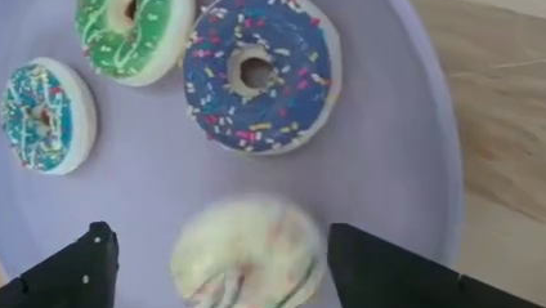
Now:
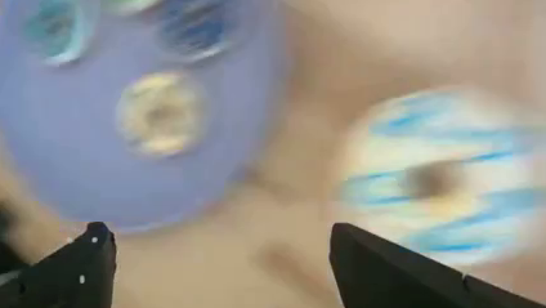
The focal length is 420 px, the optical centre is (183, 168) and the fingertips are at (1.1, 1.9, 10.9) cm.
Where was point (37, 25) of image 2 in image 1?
[19, 126]
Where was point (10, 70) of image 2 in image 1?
[3, 191]
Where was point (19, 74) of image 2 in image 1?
[15, 194]
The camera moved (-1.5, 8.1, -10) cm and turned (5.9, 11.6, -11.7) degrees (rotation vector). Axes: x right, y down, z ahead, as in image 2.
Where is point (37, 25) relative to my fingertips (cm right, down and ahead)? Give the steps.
In image 1: (19, 126)
Lens distortion: small
Without the rotation = (19, 126) rotated by (-5.9, -11.6, 11.7) degrees = (-77, 122)
Parallax in x = -77 - 37 = -114 px
Pixels from centre = -77 - 183 = -260 px
Depth = (focal length · move right - pixels from centre · move ahead) / parallax = (420 · (-1.5) - (-260) · (-10)) / (-114) = (-630 - 2600) / (-114) = -3230 / (-114) = 28.3 cm
Right of the camera = (x - centre x) · depth / focal length = (37 - 183) · 28.3 / 420 = -9.8 cm
Down from the camera = (y - centre y) · depth / focal length = (25 - 168) · 28.3 / 420 = -9.6 cm
Offset = (right, down, depth) - fingertips = (-9.8, -9.6, 28.3) - (1.1, 1.9, 10.9) = (-10.9, -11.5, 17.4) cm
Would closing now pinch that exact spot? no
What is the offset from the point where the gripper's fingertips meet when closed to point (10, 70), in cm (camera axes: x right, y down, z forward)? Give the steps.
In image 1: (3, 191)
Lens distortion: small
Without the rotation = (3, 191) rotated by (-5.9, -11.6, 11.7) degrees = (-116, 189)
Parallax in x = -116 - 10 = -126 px
Pixels from centre = -116 - 183 = -299 px
Depth = (focal length · move right - pixels from centre · move ahead) / parallax = (420 · (-1.5) - (-299) · (-10)) / (-126) = (-630 - 2990) / (-126) = -3620 / (-126) = 28.7 cm
Right of the camera = (x - centre x) · depth / focal length = (10 - 183) · 28.7 / 420 = -11.8 cm
Down from the camera = (y - centre y) · depth / focal length = (70 - 168) · 28.7 / 420 = -6.7 cm
Offset = (right, down, depth) - fingertips = (-11.8, -6.7, 28.7) - (1.1, 1.9, 10.9) = (-12.9, -8.6, 17.8) cm
Would closing now pinch that exact spot? no
